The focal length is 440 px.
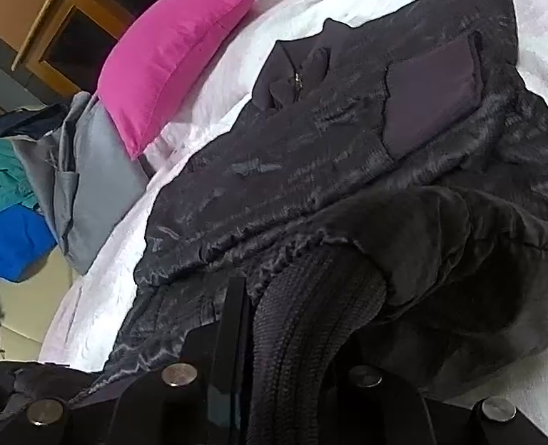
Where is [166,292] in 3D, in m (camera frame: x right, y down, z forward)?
(-0.124, 0.082, 0.500)

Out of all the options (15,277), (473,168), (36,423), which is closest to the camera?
(36,423)

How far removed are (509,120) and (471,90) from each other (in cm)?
3.4

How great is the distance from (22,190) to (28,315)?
11.80 inches

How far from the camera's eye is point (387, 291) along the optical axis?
0.109 meters

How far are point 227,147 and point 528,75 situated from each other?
0.362 m

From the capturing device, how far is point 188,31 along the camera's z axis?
0.686m

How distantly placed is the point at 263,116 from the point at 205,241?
0.693 ft

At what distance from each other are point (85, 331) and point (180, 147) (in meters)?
0.402

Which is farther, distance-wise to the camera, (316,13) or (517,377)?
(316,13)

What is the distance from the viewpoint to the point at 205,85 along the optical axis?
77.7cm

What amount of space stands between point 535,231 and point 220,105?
697mm

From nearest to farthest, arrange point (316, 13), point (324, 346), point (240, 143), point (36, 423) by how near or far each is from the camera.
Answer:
point (36, 423) → point (324, 346) → point (240, 143) → point (316, 13)

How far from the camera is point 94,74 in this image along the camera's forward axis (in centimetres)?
119.3

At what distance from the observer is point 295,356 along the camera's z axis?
8.7 cm

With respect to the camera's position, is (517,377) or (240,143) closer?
(517,377)

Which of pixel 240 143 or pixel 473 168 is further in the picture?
pixel 240 143

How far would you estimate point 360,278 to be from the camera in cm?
10.3

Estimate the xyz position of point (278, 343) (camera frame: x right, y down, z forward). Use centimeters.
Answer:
(0.1, 2.5, 8.9)

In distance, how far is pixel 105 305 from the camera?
27.32 inches

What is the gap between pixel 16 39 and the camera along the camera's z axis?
1.112 meters

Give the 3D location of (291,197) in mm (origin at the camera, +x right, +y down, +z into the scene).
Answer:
(15, -21, 367)

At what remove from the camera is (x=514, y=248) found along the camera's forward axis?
0.454ft
